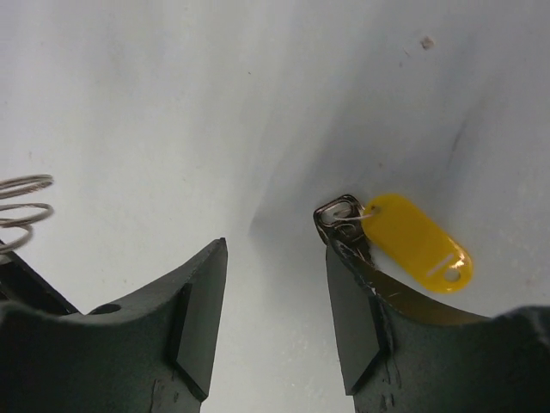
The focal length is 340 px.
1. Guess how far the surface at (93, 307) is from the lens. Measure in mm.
Approx. 249 mm
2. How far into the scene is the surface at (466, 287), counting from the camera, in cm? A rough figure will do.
Approx. 13 cm
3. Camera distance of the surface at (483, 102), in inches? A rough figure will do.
Approx. 5 in
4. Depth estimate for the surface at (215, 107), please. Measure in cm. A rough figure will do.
Approx. 17 cm
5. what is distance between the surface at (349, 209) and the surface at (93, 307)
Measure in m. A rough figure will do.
Approx. 0.21 m
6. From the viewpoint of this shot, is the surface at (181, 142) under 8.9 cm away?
No
